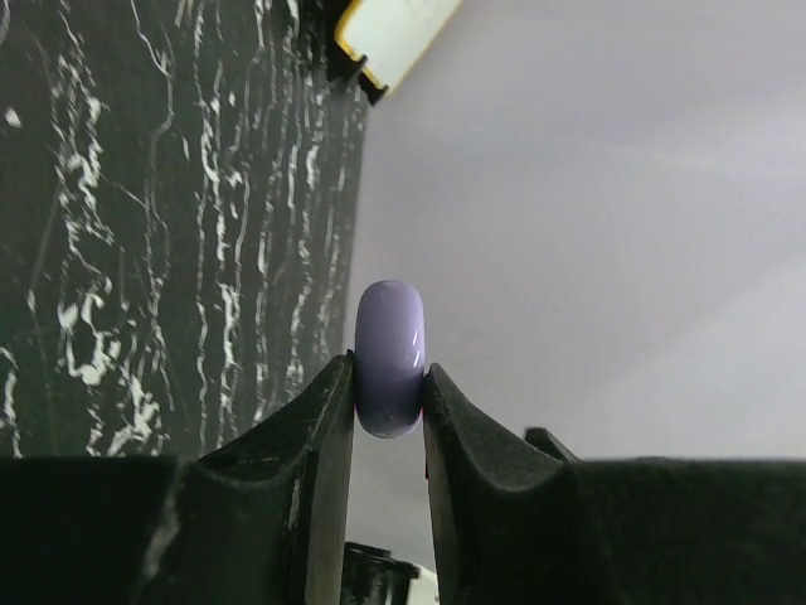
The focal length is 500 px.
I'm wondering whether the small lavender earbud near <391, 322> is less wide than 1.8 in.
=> Yes.
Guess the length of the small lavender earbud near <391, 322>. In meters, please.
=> 0.05 m.
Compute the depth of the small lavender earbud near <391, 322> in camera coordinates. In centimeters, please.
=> 14 cm.
